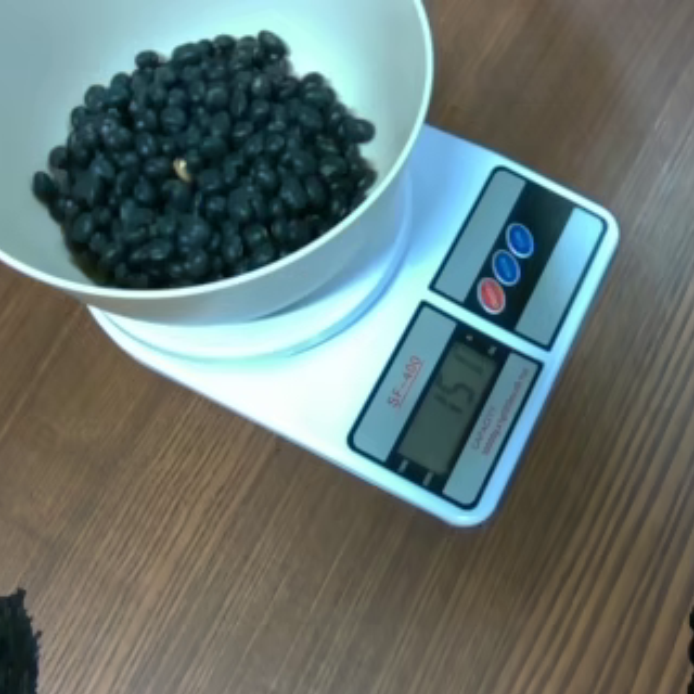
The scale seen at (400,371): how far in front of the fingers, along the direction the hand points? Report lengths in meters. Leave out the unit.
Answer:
0.184
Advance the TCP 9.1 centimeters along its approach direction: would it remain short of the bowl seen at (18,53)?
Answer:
yes
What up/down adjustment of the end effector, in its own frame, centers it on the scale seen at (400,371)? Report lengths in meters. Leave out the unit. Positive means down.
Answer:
0.044
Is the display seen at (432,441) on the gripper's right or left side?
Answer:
right
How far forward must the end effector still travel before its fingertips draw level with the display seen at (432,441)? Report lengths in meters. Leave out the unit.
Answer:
0.167
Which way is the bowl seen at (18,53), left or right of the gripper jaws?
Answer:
left
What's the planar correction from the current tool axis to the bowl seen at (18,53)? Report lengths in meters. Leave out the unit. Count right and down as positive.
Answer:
-0.133, -0.071
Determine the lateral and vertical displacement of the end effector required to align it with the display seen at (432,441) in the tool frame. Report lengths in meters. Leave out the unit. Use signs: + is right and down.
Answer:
0.021, 0.065
